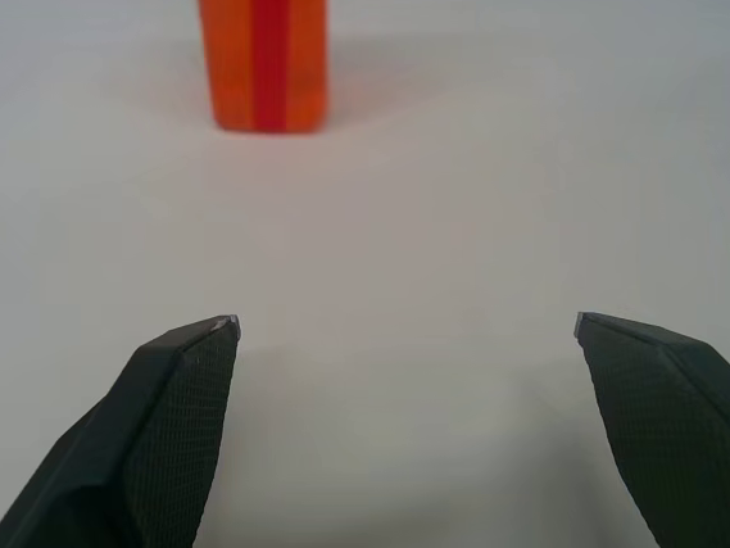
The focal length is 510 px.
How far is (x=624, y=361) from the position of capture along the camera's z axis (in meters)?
0.084

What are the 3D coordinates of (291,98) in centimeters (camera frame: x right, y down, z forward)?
(-2.7, -6.5, 18.7)

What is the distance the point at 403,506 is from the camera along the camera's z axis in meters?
0.083

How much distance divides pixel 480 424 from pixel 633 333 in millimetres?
31

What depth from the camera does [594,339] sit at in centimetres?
9.4

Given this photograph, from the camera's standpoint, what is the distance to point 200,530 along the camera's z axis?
0.077 metres

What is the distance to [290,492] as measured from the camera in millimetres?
80

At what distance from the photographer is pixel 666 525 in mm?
72

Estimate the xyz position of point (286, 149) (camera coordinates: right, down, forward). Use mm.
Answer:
(-28, -45, 184)

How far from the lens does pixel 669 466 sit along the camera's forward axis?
71mm

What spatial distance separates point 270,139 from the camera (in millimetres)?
188

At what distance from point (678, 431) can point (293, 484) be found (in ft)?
0.190

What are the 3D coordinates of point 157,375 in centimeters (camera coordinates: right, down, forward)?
(-2.9, 1.4, 6.9)

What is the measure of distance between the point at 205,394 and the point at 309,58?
0.456 ft

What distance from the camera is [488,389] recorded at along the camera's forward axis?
0.096 m
